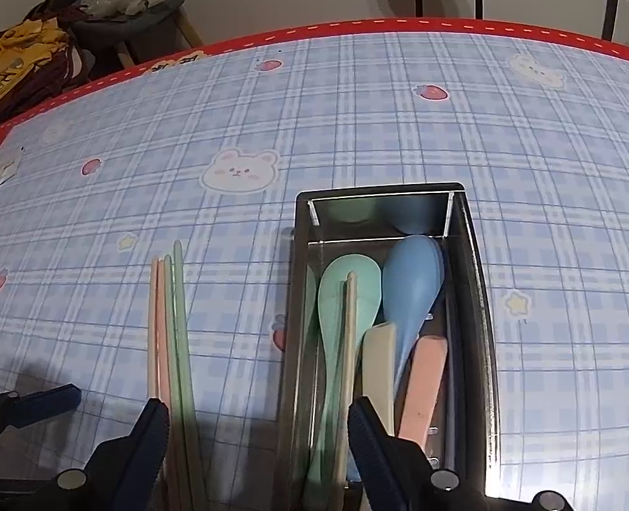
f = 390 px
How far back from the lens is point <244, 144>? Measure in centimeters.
approximately 32.7 cm

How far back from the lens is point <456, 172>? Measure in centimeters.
approximately 26.9 cm

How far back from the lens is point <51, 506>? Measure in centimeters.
approximately 5.2 cm

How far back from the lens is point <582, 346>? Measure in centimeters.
approximately 18.6 cm

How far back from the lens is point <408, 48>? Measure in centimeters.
approximately 37.7 cm

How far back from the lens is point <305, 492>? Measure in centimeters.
approximately 15.7 cm

